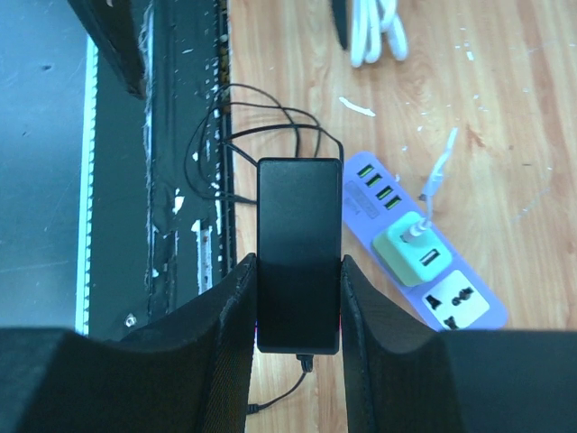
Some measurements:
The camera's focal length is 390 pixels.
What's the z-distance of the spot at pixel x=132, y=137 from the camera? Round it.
14 in
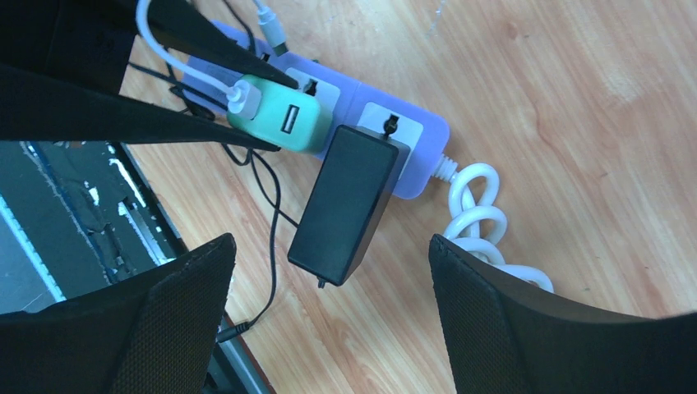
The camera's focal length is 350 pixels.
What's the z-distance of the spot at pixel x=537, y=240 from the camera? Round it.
8 in
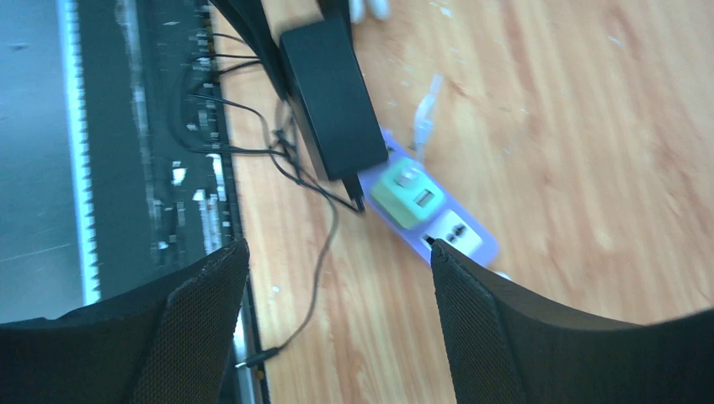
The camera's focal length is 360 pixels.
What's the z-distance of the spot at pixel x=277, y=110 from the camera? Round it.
13 in
